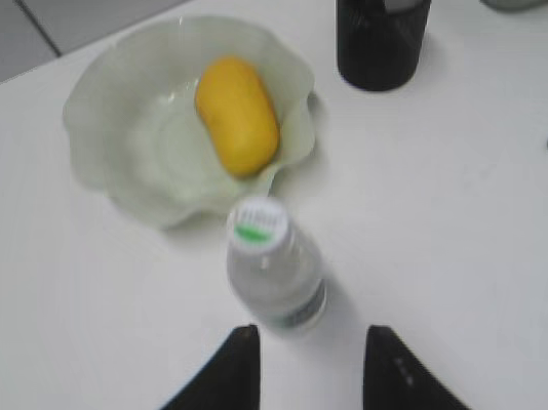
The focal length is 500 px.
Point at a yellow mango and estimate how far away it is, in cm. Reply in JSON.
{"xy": [232, 101], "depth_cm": 41.5}
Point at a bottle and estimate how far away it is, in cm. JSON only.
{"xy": [273, 260], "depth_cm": 25.6}
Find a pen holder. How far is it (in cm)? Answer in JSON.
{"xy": [378, 41], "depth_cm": 42.0}
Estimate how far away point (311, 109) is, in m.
0.471
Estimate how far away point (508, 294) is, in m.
0.391
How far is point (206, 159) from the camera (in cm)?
45.4
